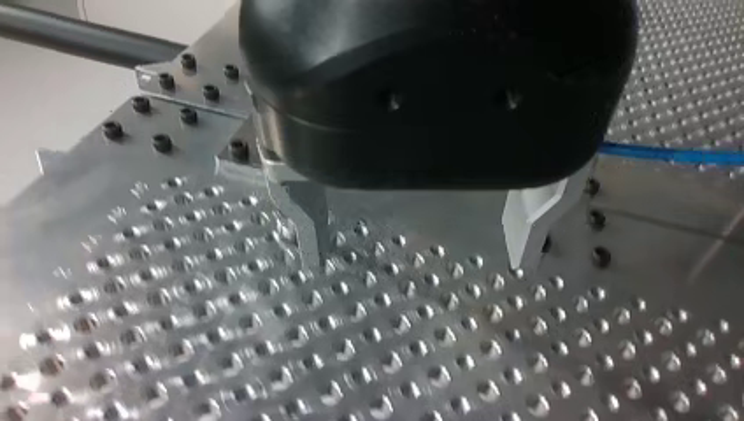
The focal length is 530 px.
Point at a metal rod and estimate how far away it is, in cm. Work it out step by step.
Pixel: (116, 48)
Edge pixels: (86, 56), (93, 26)
Size in pixels = √((93 − 86)² + (56 − 26)²) = 31 px
True size ≈ 2.6 cm
Depth = focal length × true size ÷ size in pixels = 530 × 2.6 ÷ 31 = 44.5 cm
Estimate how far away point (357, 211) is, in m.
0.28
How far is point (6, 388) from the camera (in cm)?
19.3
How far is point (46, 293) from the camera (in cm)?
22.5
